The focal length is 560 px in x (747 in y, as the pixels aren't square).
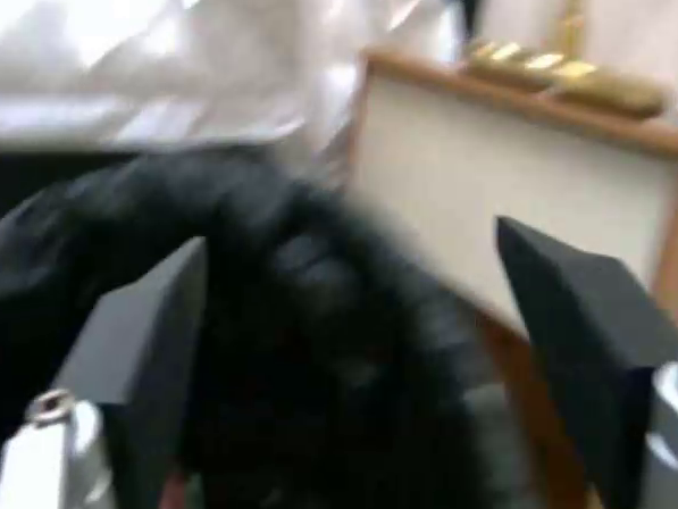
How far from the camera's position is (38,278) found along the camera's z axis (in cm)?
24.0

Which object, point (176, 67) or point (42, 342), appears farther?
point (176, 67)

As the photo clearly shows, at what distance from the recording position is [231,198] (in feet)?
0.806

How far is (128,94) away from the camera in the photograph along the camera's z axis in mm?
541

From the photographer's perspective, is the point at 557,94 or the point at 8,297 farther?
the point at 557,94

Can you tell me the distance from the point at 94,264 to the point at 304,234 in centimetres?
9.9

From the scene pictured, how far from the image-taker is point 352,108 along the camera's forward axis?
0.695 m

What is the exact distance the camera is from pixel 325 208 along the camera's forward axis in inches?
9.77

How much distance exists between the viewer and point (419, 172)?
2.050 feet

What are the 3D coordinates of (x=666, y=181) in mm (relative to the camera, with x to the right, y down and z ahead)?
(248, -42, 434)

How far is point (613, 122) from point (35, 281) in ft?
1.393

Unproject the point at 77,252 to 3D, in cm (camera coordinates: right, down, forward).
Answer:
(-11.9, -0.1, 24.9)

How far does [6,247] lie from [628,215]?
43.5cm

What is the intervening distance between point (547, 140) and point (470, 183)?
8.9 centimetres

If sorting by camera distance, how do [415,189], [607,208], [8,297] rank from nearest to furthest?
[8,297] → [607,208] → [415,189]

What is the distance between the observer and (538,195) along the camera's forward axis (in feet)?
1.689

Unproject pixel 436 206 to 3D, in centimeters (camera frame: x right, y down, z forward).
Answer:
(10.4, -4.0, 60.7)

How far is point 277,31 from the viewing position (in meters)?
0.572

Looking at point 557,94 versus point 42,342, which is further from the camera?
point 557,94

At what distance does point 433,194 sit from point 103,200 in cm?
42.0

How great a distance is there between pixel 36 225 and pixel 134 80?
325 mm

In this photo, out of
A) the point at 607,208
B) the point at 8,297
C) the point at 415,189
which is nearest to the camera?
the point at 8,297

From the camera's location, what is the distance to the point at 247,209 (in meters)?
0.244
